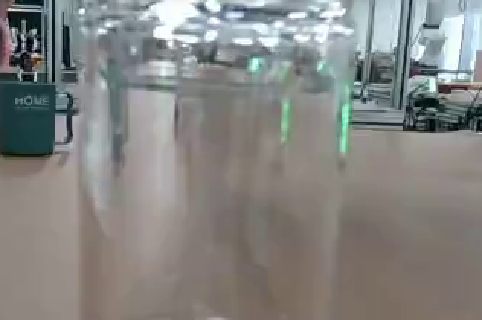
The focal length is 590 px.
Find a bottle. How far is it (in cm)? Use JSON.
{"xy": [220, 40], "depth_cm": 10.5}
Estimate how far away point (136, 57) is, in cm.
10.8
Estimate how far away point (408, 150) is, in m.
1.046
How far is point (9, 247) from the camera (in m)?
0.431
